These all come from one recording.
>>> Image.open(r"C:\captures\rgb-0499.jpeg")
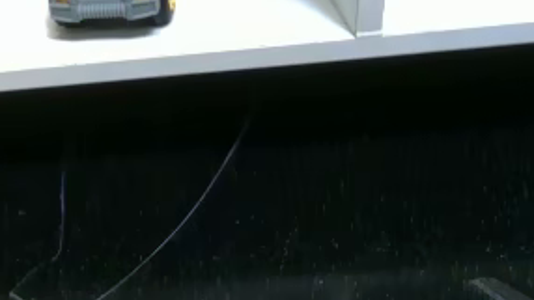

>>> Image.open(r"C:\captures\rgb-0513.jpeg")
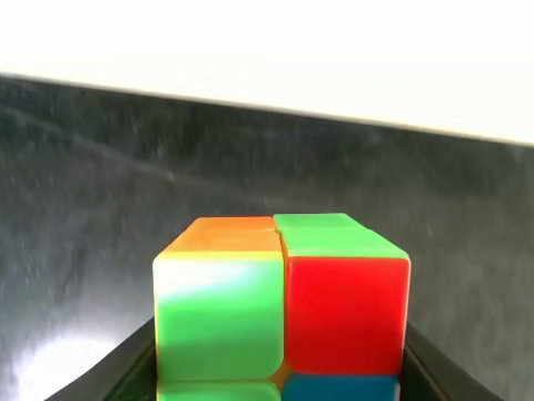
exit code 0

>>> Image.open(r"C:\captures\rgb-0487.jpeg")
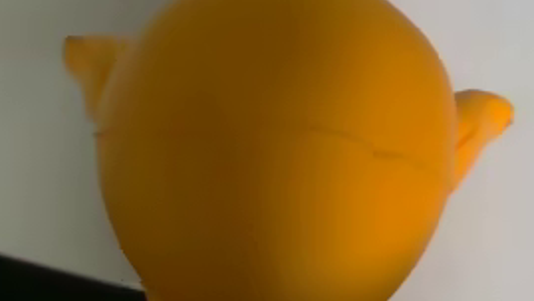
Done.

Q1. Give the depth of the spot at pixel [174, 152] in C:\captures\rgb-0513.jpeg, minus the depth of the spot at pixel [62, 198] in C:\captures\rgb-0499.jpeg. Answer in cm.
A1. -8.2

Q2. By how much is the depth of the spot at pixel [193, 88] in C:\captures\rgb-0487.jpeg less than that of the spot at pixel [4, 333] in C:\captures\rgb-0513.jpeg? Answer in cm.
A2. 15.3

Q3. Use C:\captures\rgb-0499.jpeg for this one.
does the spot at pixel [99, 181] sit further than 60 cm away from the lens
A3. No.

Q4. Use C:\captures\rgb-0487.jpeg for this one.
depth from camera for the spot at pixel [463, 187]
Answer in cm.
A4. 18.8

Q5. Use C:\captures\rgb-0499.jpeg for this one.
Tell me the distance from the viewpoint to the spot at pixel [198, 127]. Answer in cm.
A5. 39.7

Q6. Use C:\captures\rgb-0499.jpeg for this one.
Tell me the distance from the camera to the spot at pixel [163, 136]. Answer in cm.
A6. 38.9

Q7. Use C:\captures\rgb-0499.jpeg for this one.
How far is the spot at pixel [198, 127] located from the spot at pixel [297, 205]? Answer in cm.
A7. 9.4

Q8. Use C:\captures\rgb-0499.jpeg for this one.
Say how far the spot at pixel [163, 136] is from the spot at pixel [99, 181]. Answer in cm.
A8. 5.6

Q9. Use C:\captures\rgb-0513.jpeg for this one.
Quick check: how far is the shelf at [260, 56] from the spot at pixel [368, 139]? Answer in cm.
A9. 12.6

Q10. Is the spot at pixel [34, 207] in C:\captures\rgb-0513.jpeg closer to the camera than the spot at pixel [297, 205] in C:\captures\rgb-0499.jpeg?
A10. Yes.

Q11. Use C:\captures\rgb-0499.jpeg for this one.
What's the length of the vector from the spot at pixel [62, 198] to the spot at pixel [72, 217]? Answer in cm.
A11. 1.8

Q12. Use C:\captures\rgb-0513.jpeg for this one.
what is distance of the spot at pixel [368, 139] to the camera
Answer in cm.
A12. 27.7

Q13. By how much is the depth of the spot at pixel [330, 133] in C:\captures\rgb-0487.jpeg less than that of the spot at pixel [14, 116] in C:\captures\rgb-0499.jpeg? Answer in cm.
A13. 33.8

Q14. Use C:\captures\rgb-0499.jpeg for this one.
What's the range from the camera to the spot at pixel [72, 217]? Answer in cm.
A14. 32.8

